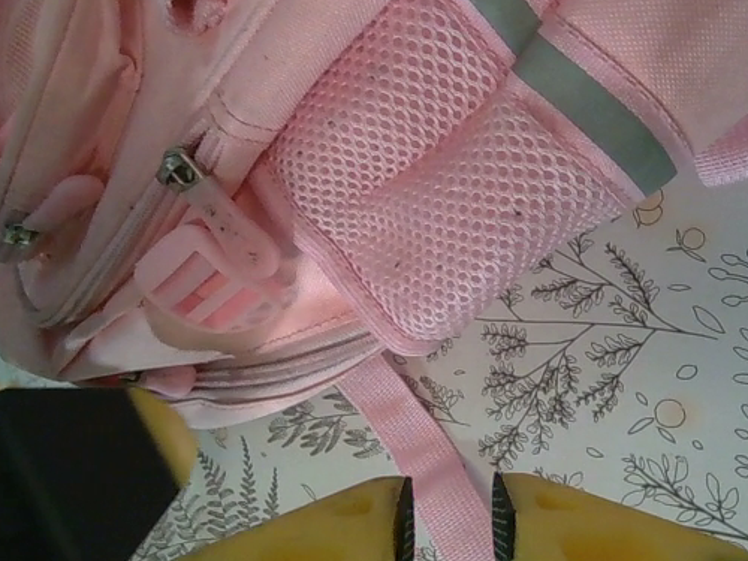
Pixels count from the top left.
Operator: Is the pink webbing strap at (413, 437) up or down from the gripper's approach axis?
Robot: Down.
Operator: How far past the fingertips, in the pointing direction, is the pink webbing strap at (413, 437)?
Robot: About 11.2 centimeters.
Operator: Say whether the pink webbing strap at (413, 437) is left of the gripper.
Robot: Yes.
